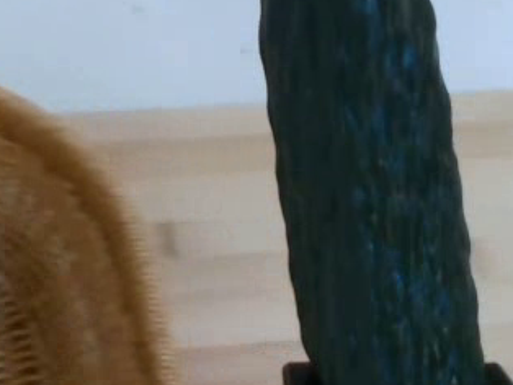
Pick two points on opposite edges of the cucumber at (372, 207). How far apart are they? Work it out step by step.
Physical size ≈ 2.8 cm
Edge pixels: (285, 220), (461, 195)
Apparent size = sqrt((461 - 285)^2 + (220 - 195)^2) = 178 px
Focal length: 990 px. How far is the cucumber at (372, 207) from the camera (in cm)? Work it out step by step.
Distance = focal length * physical size / apparent size = 990 * 2.8 / 178 = 15.6 cm
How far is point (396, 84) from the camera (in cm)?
15.2
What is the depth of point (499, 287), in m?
0.481
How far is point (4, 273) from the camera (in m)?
0.454
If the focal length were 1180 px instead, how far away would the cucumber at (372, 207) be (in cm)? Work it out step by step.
Distance = focal length * physical size / apparent size = 1180 * 2.8 / 178 = 18.6 cm
